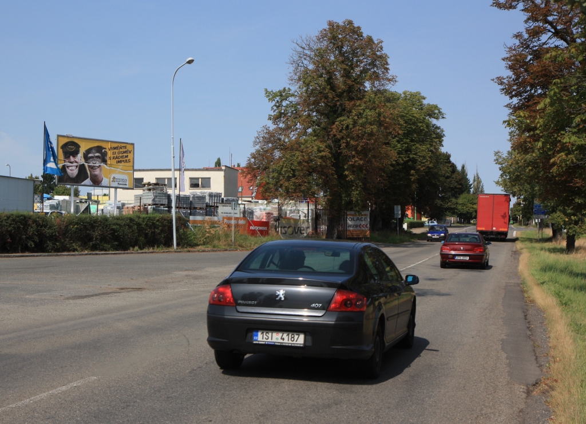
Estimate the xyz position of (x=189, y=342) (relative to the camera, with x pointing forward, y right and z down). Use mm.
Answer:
(8422, -1425, 1797)

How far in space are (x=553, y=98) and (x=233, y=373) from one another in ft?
32.5

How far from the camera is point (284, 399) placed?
565 cm

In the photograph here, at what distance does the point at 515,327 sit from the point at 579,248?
29.3 m

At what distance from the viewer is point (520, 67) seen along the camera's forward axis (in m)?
20.6

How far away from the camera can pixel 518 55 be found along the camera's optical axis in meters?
20.5

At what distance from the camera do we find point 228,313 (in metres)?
6.23

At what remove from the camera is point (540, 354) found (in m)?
8.22

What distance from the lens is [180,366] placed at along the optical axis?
6938mm

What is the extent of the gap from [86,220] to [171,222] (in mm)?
5823

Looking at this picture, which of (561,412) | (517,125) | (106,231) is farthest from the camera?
(106,231)

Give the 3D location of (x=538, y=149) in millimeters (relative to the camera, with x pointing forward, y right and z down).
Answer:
(17531, 7044, -1784)

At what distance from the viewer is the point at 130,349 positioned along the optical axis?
25.8ft

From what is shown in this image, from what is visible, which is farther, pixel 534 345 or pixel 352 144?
pixel 352 144

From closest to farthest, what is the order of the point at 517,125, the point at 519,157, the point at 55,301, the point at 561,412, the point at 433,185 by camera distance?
the point at 561,412 < the point at 55,301 < the point at 517,125 < the point at 519,157 < the point at 433,185

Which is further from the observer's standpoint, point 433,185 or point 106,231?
point 433,185

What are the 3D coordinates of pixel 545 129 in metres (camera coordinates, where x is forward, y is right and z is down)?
(14.12, 5.83, -1.90)

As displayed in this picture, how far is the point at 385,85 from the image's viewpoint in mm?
46094

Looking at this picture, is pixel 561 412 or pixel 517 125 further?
pixel 517 125

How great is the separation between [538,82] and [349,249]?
15304 mm

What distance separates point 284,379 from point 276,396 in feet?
2.28

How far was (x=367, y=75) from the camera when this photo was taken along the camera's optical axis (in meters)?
44.2

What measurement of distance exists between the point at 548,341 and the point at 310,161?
3340 cm
